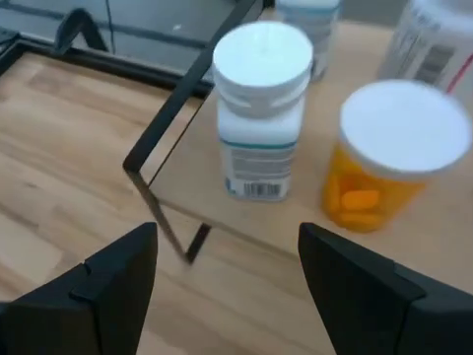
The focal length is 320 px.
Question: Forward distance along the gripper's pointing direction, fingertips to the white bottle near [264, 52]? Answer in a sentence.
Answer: Depth-wise, along the approach, the white bottle near [264, 52] lies in front of the fingers by 4.0 centimetres.

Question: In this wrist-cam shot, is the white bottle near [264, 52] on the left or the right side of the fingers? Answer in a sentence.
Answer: To bring the tool in line with the white bottle near [264, 52], nudge it right.

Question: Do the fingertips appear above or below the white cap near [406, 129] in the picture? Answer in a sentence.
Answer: The fingertips appear below the white cap near [406, 129] in the picture.

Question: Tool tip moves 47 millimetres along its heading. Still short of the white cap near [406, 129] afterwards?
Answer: no

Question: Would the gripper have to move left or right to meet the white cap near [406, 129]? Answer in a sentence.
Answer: From the hand's current position, the white cap near [406, 129] is to the right.

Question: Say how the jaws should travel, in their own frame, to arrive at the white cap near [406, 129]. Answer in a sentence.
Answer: Measured from the fingertips in the tool frame, the white cap near [406, 129] lies 6.7 centimetres to the right, 3.2 centimetres up and 2.4 centimetres forward.

